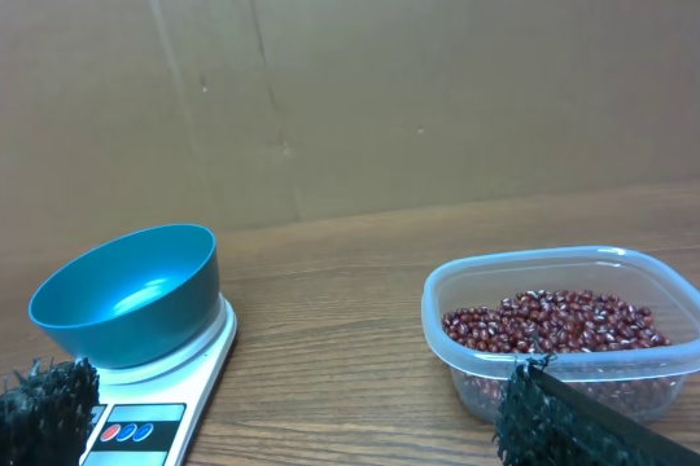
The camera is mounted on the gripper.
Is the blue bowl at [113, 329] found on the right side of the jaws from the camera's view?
Nope
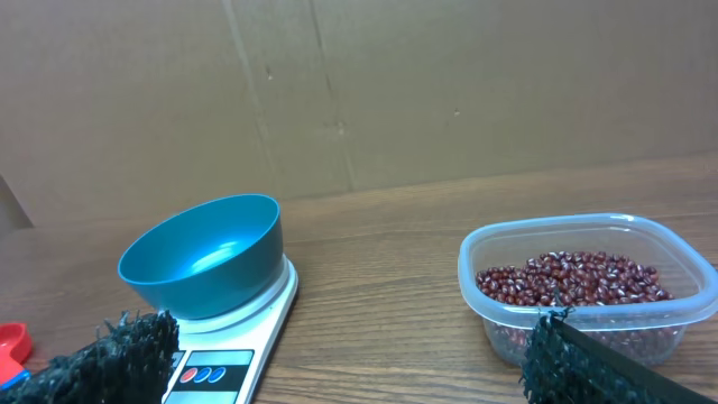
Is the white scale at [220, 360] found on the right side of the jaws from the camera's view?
Nope
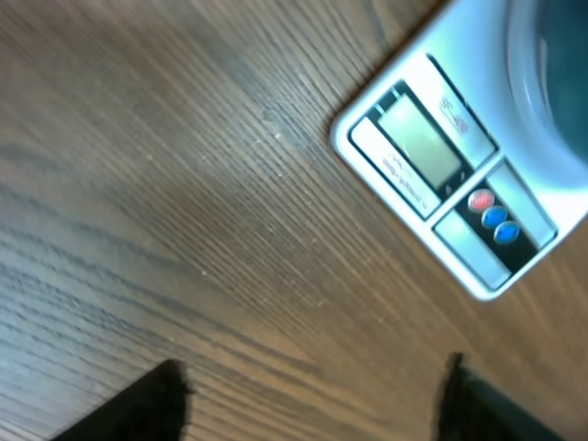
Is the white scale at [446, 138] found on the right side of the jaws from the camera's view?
Yep
